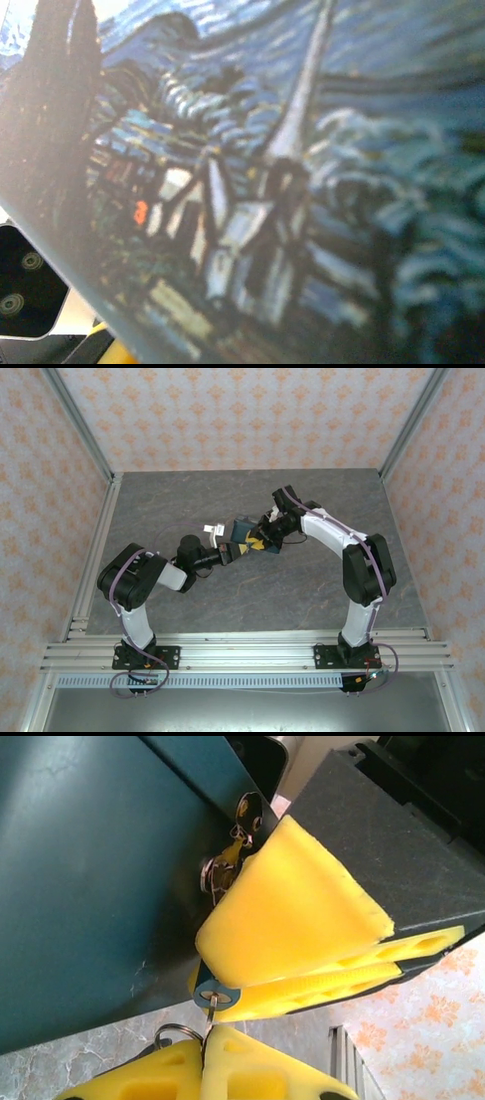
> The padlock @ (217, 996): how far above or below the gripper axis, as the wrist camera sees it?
1.0 cm up
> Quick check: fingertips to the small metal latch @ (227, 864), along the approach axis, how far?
2.6 cm
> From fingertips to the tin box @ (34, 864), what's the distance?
6.2 cm
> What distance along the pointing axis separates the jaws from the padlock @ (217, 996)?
0.8 cm
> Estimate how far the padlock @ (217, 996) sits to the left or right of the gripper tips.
0.3 cm to the right
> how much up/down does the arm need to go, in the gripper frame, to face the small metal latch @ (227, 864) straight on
3.8 cm up
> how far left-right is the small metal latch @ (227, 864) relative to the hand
0.6 cm to the right
